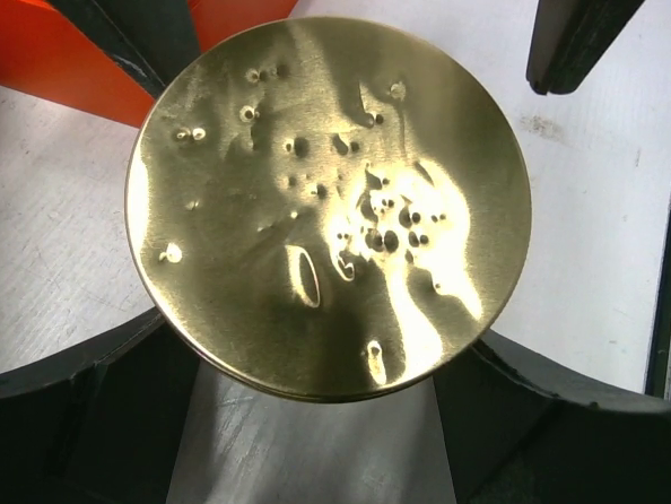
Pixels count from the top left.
Tell me the distance from the viewpoint to pixel [159, 8]. Answer in meters. A rough figure will do. Answer: 0.10m
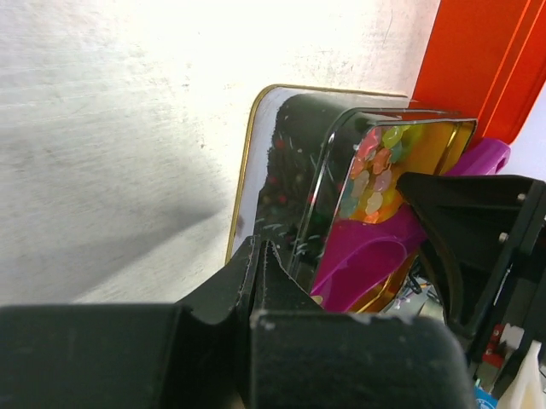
Tell me the distance from the viewpoint to pixel [290, 254]. Answer in meters. A rough figure will do. Answer: 0.15m
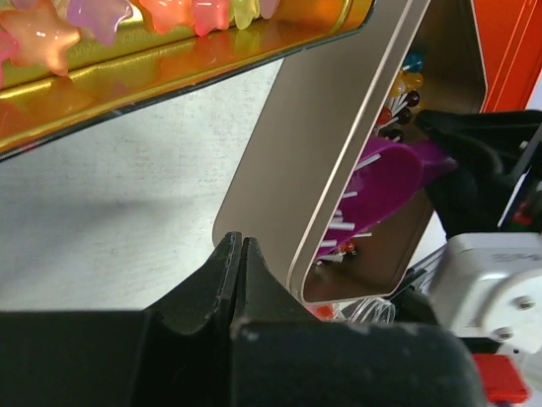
Tell me the distance from the viewpoint to pixel [422, 287]. Answer in meters. A rough figure will do. Answer: 0.66m
